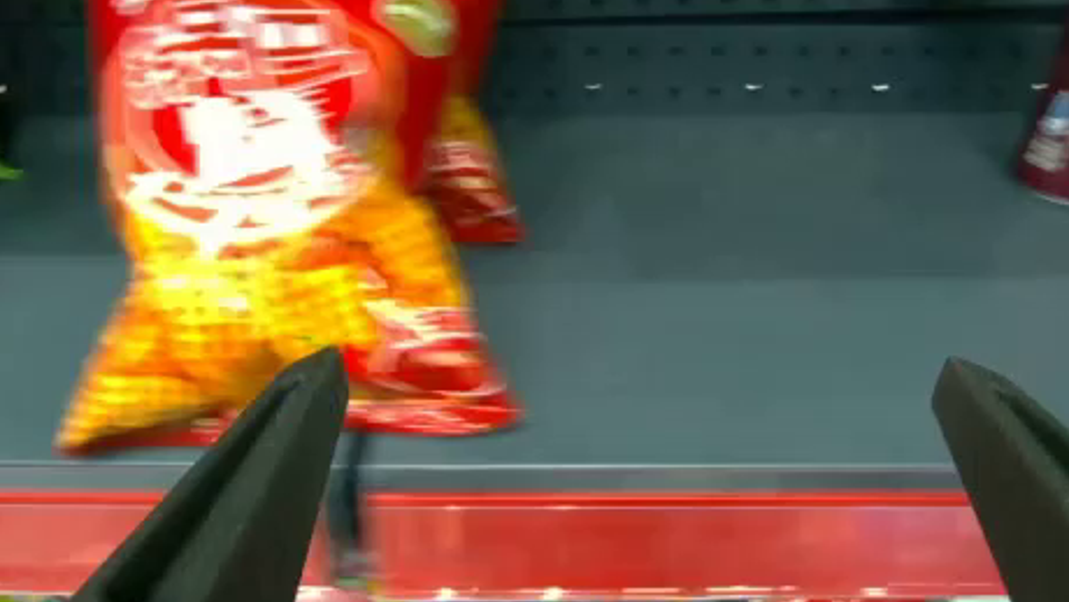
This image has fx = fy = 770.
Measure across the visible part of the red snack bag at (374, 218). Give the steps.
True size ≈ 13.9 cm
Edges: (117, 218), (514, 218)
Size in the image = 514 - 117 = 397 px
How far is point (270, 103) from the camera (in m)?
0.214
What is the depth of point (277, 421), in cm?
10.7
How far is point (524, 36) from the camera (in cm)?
36.8
